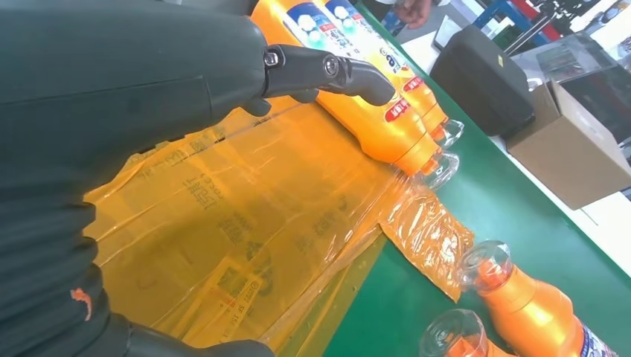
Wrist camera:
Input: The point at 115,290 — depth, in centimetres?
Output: Maybe 19.5 cm.
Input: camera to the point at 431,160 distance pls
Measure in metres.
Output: Approximately 0.381 m.
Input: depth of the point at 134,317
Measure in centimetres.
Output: 19.3 cm from the camera.
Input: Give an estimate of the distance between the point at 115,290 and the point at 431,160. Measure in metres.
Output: Roughly 0.332 m.
